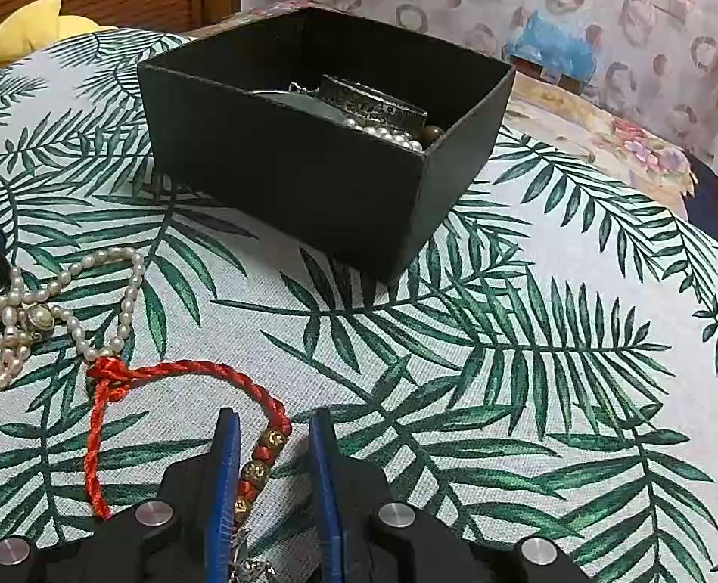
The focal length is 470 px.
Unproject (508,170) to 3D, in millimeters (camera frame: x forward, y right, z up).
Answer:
(245, 84, 67)

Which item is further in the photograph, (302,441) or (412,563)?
(302,441)

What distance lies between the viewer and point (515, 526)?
118 millimetres

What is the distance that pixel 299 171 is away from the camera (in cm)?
15.6

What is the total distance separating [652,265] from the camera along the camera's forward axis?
212 millimetres

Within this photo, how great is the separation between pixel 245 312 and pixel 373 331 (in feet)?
0.144

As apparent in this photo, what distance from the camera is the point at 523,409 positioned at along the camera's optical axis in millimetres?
145

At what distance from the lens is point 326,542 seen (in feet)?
0.257

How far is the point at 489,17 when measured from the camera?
5.538 ft

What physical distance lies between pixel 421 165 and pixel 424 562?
10.3 centimetres

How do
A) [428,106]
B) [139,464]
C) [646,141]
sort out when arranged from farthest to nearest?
[646,141] > [428,106] > [139,464]

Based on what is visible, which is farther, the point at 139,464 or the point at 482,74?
the point at 482,74

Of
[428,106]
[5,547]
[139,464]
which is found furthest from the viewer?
[428,106]

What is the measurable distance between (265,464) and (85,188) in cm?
15.9

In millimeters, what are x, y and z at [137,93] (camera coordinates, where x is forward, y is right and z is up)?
(262, -140, 133)

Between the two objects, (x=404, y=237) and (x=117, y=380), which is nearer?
(x=117, y=380)

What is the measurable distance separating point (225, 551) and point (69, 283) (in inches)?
5.00

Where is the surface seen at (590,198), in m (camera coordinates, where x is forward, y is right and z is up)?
(0.244, 0.136, 0.054)

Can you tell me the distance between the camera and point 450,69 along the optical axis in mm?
222

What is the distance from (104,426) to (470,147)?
16.8 centimetres

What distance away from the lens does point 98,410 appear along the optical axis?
0.118m

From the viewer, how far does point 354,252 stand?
0.169m

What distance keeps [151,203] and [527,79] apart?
129.2cm
